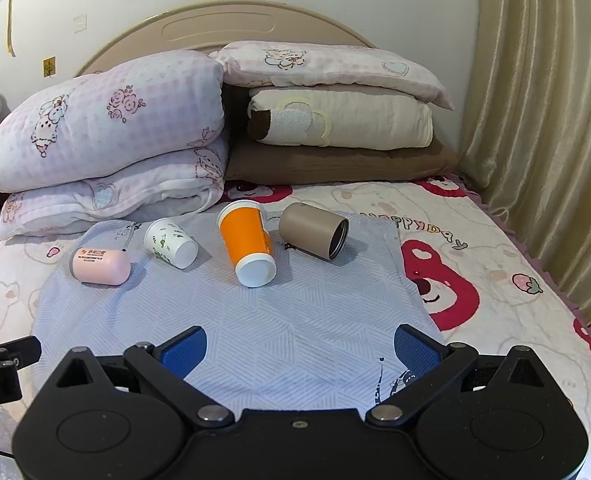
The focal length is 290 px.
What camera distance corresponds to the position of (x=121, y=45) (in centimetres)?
75.5

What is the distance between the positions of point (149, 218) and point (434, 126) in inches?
48.58

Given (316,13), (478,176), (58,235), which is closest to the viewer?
(58,235)

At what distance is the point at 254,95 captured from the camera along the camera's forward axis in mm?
637

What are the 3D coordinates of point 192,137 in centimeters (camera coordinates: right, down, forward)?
(-21.1, -21.5, 55.7)

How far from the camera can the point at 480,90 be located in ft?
3.180

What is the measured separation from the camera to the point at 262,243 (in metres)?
0.435

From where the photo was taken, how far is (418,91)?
661mm

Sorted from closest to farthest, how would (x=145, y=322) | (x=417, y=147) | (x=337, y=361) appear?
(x=337, y=361), (x=145, y=322), (x=417, y=147)

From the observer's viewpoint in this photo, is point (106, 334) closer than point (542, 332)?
Yes

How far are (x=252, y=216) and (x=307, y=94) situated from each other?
0.360 m

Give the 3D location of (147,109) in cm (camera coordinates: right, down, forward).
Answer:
(-28.1, -25.4, 47.1)

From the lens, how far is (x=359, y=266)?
0.484 m

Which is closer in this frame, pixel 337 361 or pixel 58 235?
pixel 337 361

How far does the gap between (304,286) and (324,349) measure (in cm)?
11.6

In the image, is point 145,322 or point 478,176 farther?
point 478,176

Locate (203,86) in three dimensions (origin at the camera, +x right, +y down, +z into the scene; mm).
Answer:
(-177, -299, 494)

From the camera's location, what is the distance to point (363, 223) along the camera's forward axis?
59.5cm

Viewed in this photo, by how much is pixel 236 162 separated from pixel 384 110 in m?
0.391

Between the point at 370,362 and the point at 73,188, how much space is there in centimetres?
69.4

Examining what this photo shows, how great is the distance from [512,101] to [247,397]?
127.6 cm

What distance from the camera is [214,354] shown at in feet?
1.120

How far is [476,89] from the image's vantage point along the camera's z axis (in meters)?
1.005
